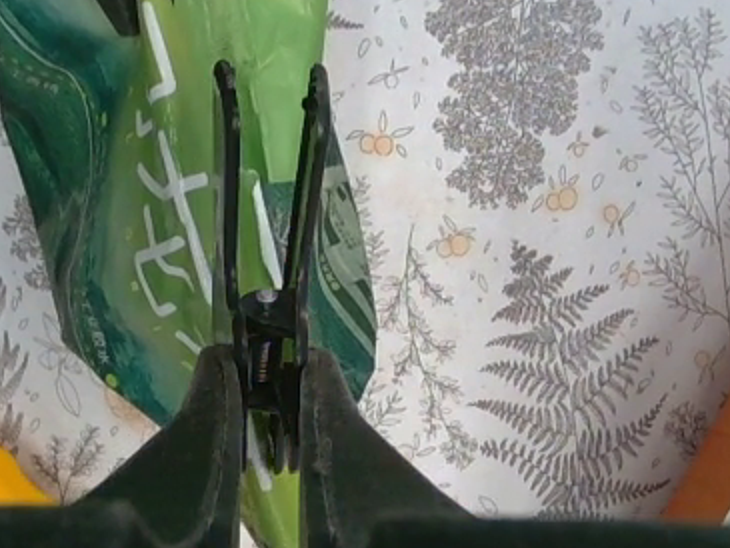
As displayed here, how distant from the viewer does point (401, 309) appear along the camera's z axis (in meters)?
0.387

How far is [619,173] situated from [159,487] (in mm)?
365

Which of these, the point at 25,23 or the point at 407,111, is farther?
the point at 407,111

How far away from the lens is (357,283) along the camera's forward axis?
0.305 m

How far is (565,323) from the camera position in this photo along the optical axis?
402 mm

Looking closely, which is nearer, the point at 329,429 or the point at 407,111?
the point at 329,429

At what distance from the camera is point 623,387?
0.408 meters

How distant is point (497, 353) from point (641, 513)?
11.1cm

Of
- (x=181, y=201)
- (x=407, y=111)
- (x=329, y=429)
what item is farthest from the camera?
(x=407, y=111)

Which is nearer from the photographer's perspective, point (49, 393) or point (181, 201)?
point (181, 201)

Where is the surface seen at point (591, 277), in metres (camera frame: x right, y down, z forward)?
(0.112, 0.001, 0.405)

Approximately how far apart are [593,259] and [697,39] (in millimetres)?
125

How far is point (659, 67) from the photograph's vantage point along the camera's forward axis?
0.411 m

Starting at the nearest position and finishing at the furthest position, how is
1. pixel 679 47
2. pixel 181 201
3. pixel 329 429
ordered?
pixel 329 429, pixel 181 201, pixel 679 47

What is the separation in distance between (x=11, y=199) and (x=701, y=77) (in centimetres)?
34.7

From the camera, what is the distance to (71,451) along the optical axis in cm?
35.7

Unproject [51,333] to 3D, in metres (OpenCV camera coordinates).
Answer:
(-0.147, 0.028, 0.355)

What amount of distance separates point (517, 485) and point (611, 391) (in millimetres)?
67

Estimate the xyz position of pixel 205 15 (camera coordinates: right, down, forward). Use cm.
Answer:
(-4.3, -7.0, 20.9)

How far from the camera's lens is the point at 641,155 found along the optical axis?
40.9 cm

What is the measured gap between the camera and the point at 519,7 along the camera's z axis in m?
0.397

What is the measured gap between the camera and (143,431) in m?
0.363

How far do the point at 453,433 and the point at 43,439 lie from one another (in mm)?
196
